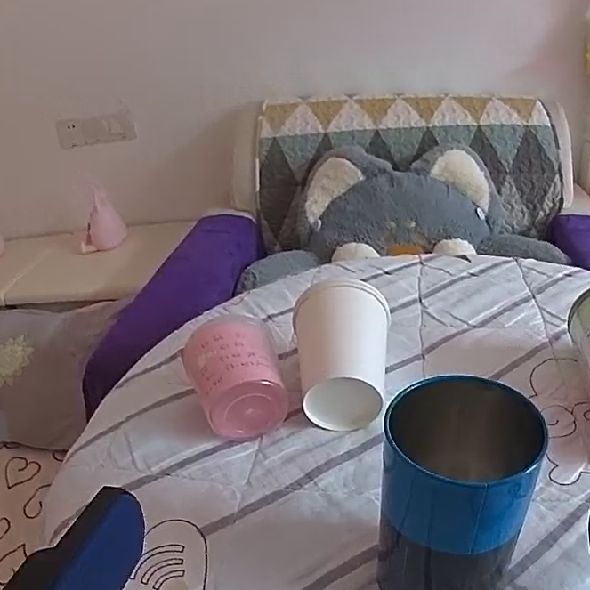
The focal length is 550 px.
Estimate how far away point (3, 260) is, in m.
1.317
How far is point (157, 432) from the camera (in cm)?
36.1
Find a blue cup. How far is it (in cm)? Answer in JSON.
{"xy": [465, 445], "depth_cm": 23.8}
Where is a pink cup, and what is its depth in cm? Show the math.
Position in the image: (229, 356)
Endpoints: (216, 318), (253, 436)
Size in the image = √((253 - 216)² + (436 - 318)²) = 124 px
True size ≈ 8.4 cm
Depth = focal length · true size / size in the image = 550 · 8.4 / 124 = 37.3 cm
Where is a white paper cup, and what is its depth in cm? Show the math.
Position in the image: (342, 316)
Endpoints: (341, 278), (341, 431)
Size in the image = 431 - 278 = 153 px
True size ≈ 10.8 cm
Depth = focal length · true size / size in the image = 550 · 10.8 / 153 = 38.8 cm
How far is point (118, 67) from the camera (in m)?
1.196
